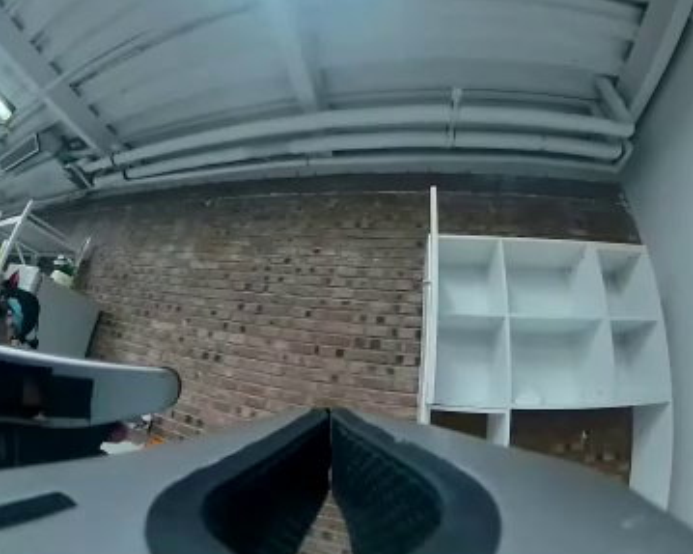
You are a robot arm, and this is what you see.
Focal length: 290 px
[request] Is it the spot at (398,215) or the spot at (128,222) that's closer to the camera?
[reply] spot at (398,215)
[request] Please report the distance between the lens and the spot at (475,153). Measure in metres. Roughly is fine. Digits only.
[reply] 1.4
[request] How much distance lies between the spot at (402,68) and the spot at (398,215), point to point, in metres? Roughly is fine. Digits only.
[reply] 0.8
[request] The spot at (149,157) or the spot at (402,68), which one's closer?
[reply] spot at (402,68)
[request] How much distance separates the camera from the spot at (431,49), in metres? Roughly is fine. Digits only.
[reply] 1.2
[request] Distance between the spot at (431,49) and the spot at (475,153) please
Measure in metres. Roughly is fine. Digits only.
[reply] 0.6
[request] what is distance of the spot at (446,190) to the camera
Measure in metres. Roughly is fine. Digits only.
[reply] 1.6
